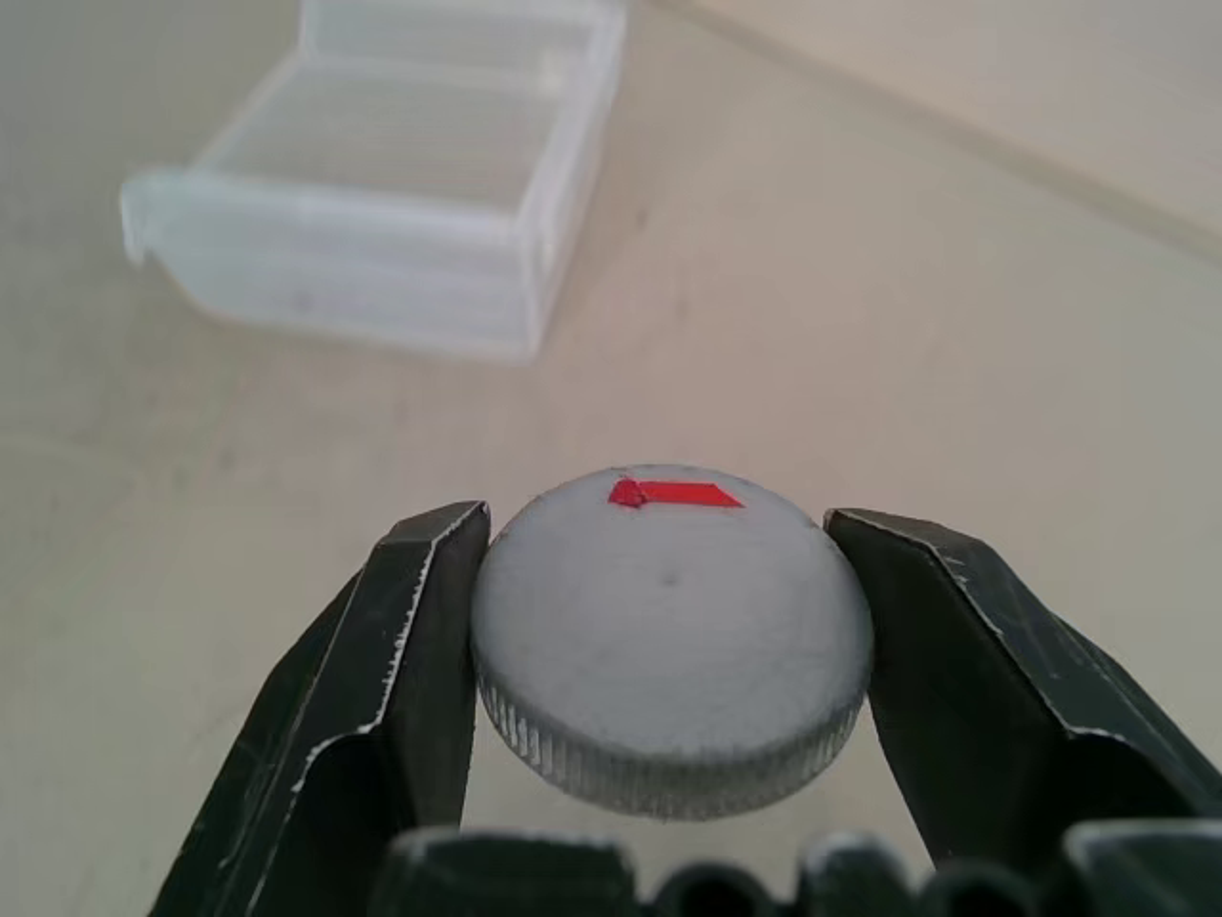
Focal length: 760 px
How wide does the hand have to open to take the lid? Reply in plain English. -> 1.7 in or so.
